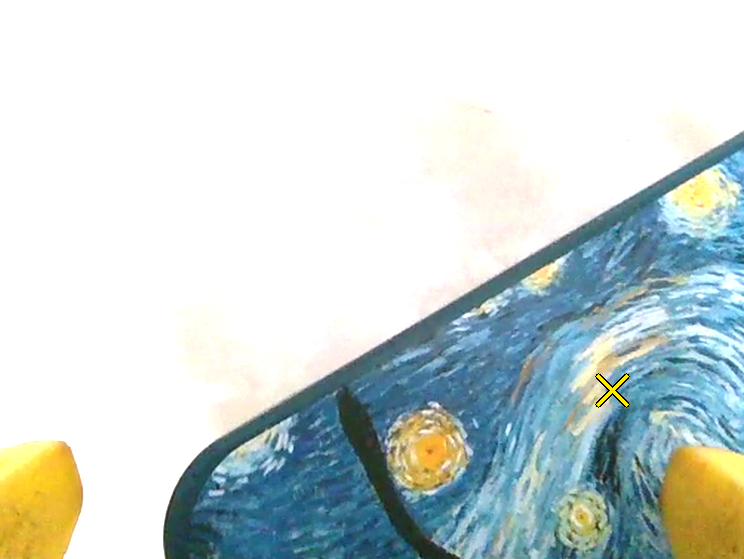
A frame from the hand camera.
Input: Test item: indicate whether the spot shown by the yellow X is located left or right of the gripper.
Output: Easy: right.
